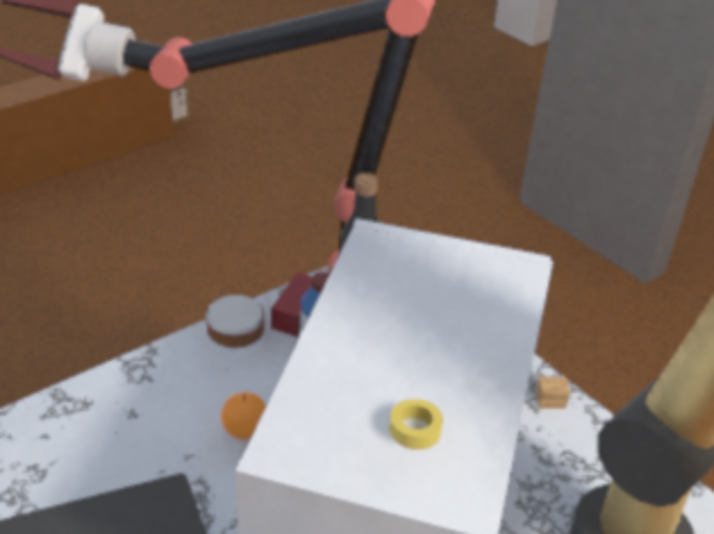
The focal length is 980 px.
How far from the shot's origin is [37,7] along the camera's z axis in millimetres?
1380

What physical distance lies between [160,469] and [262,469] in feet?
1.080

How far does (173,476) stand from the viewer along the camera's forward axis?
119.1 centimetres

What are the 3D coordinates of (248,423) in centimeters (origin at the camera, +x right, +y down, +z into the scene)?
(-13.7, 19.8, 122.5)

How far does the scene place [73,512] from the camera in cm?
113.9

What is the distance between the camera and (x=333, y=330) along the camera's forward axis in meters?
1.092

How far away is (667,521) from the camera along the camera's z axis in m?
1.084

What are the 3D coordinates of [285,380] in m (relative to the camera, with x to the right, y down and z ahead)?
(-0.076, 0.120, 1.026)

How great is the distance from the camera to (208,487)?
47.10 inches

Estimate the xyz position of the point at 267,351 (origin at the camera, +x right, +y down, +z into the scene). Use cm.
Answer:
(-12.9, 12.1, 139.3)

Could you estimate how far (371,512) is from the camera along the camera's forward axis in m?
0.908

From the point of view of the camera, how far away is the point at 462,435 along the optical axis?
981mm

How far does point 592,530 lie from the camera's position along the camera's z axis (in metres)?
1.141
